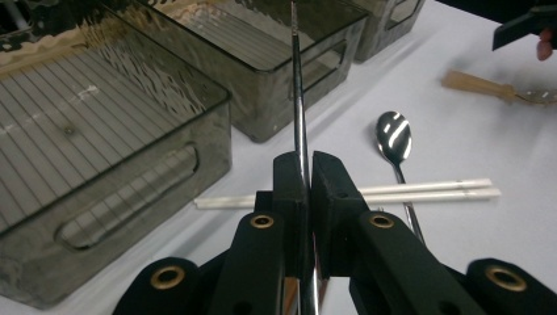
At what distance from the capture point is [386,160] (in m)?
0.261

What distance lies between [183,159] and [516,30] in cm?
36.5

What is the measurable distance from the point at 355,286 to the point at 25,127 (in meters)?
0.299

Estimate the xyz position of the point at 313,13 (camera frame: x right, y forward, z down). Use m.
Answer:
(0.039, 0.319, -0.161)

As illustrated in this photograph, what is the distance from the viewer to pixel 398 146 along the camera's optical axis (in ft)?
0.849

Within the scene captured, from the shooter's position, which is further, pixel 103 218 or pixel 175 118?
pixel 175 118

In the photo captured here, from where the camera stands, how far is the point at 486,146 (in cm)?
28.5

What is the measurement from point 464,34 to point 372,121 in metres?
0.275

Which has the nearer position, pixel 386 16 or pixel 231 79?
pixel 231 79

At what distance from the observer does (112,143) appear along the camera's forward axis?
0.242 metres

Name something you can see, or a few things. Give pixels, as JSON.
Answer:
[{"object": "chopstick", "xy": [297, 99]}]

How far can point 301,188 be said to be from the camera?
0.086 metres

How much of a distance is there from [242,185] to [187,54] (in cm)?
12.3

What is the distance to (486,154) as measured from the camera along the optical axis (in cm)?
27.8

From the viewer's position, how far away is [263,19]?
37.4 centimetres

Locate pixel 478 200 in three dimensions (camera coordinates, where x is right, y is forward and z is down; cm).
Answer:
(17.2, 24.3, 3.7)

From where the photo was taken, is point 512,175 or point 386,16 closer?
point 512,175

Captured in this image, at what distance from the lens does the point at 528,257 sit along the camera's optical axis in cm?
21.4
